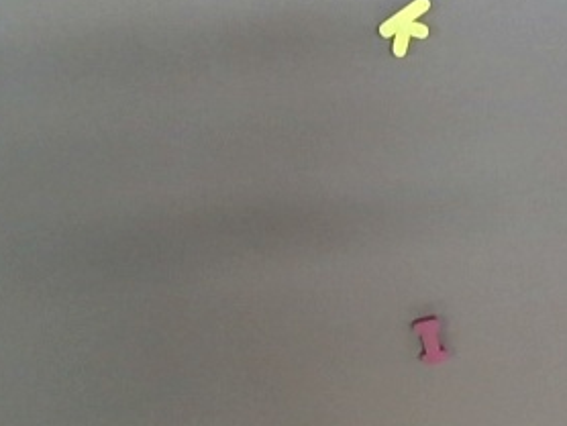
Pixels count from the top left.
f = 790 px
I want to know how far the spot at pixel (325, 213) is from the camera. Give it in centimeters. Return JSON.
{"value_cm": 49.8}
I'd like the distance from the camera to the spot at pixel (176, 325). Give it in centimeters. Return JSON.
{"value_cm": 53.5}
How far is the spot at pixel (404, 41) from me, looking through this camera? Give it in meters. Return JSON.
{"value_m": 0.454}
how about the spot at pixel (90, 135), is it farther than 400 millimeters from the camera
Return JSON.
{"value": true}
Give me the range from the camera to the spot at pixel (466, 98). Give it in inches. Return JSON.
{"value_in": 18.3}
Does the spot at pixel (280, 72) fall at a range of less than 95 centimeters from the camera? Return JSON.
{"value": true}
